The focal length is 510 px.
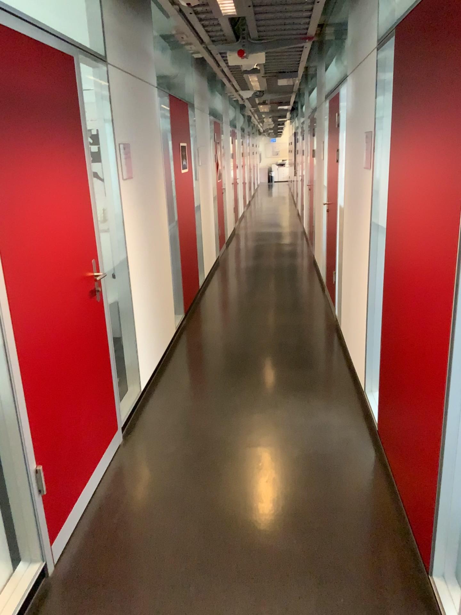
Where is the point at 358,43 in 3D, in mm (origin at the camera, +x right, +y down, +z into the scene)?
(828, -1660, 3305)

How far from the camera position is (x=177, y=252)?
16.1 ft

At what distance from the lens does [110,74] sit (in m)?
3.04

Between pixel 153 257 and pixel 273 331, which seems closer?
pixel 153 257

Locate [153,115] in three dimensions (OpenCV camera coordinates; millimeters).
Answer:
(-593, -1450, 4008)

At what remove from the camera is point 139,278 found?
139 inches

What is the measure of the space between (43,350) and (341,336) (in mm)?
2948

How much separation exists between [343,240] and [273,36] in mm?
1617

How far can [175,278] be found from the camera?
482 cm

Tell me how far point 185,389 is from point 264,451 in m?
0.98

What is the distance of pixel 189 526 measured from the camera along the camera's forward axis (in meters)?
2.34

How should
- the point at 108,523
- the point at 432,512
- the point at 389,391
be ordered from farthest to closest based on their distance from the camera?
the point at 389,391 → the point at 108,523 → the point at 432,512

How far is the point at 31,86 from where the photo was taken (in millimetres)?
1993

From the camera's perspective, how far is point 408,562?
81.8 inches

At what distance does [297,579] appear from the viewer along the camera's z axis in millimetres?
2020

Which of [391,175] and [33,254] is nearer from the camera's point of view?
[33,254]

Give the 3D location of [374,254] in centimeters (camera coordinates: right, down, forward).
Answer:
(81, -26, 286)

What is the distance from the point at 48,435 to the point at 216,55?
2798mm

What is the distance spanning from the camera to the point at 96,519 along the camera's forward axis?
2408 millimetres

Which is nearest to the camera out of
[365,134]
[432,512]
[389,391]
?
[432,512]

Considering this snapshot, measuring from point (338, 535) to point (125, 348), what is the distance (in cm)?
173

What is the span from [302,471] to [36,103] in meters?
2.14

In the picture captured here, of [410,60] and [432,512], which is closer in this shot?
[432,512]
